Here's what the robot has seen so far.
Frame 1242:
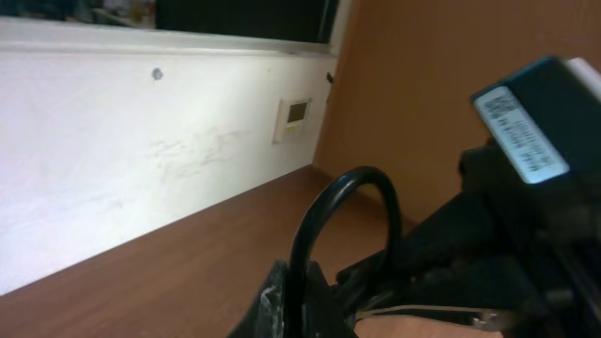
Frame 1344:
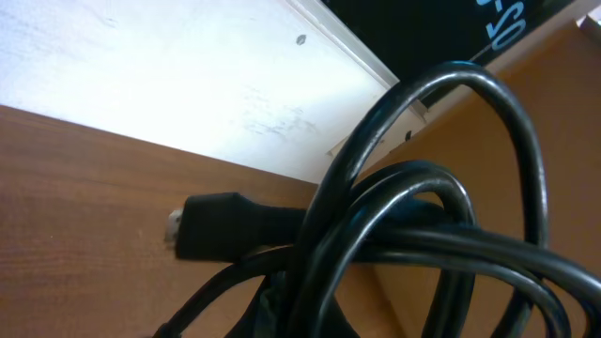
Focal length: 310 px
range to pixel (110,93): 19.0 inches
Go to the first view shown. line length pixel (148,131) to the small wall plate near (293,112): 16.4 inches
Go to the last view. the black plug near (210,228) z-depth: 3.9 inches
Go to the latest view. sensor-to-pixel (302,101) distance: 25.8 inches
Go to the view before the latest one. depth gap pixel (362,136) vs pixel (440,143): 5.3 inches
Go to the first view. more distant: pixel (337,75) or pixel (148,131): pixel (337,75)
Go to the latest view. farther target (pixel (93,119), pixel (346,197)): pixel (93,119)
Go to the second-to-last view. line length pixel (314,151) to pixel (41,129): 30.6 inches
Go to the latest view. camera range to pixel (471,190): 33.3 inches
